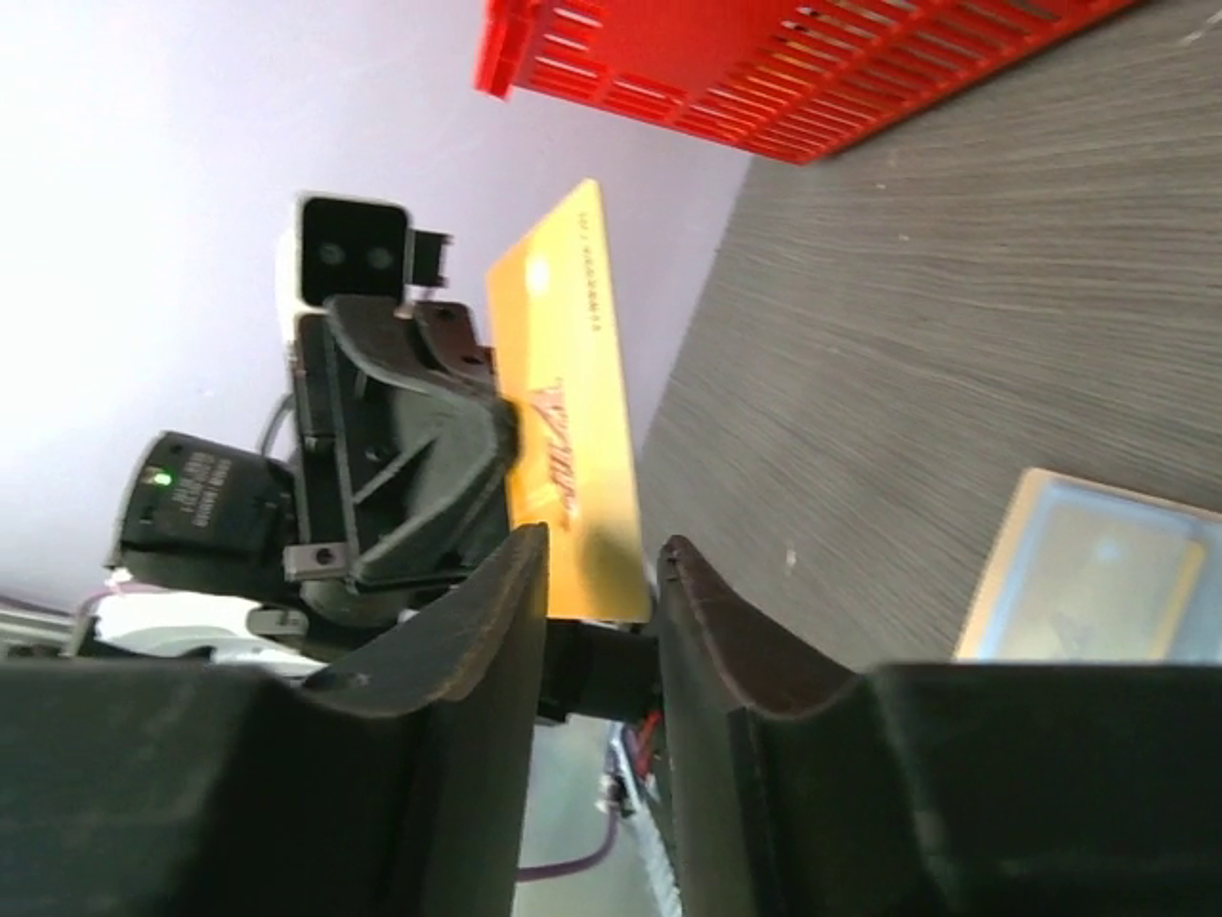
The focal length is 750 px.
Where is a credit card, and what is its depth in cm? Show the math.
Position in the image: (564, 383)
Edge pixels: (542, 216), (587, 620)
Size in the image = √((587 - 542)² + (620 - 216)²) = 406 px
Actual size ≈ 8.6 cm
Depth = focal length × actual size / size in the image = 750 × 8.6 / 406 = 15.9 cm
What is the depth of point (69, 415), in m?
0.672
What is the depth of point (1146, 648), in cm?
21.6
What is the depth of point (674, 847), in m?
0.450
